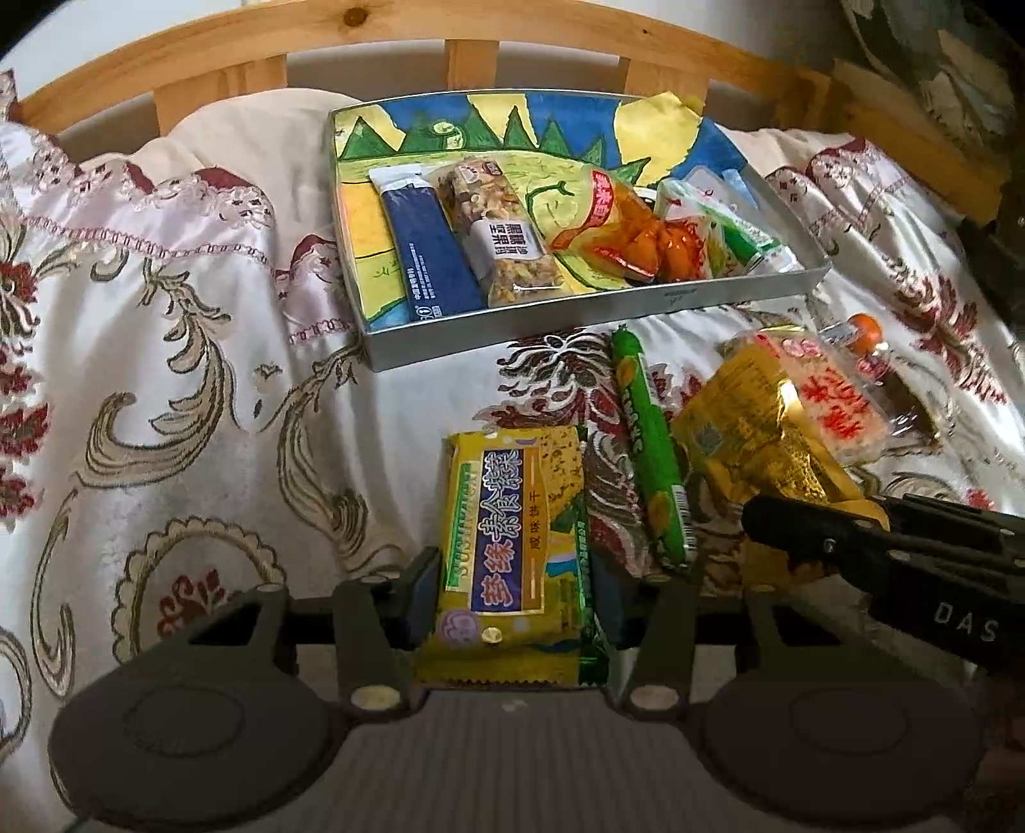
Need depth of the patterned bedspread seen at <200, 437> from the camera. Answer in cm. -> 14.9 centimetres
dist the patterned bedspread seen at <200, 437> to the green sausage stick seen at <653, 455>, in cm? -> 19.0 centimetres
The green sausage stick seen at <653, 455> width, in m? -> 0.021 metres
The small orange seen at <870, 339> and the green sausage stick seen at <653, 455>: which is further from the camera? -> The small orange
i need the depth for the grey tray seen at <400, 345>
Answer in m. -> 0.229 metres
